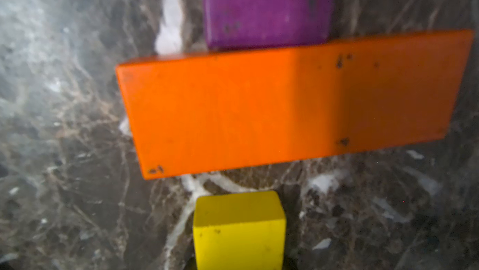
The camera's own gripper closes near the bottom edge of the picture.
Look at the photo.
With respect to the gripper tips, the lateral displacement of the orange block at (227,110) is 3 millimeters left.
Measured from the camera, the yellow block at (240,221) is 74 millimeters away.
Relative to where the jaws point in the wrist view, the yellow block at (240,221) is 32 millimeters up.
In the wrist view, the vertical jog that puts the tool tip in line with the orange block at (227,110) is 67 millimeters up.
